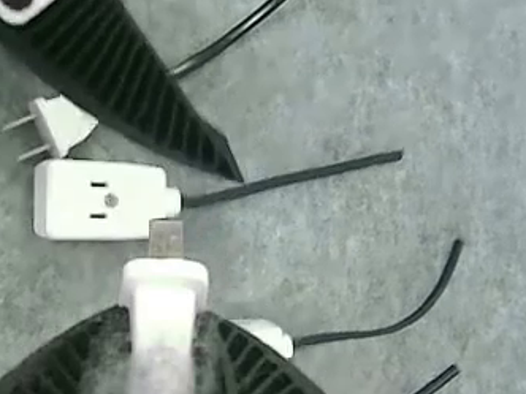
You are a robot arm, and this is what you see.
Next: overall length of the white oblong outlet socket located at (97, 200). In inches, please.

roughly 2 in

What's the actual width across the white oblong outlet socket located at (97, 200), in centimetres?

roughly 3 cm

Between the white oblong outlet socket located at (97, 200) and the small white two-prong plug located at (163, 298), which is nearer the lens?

the small white two-prong plug

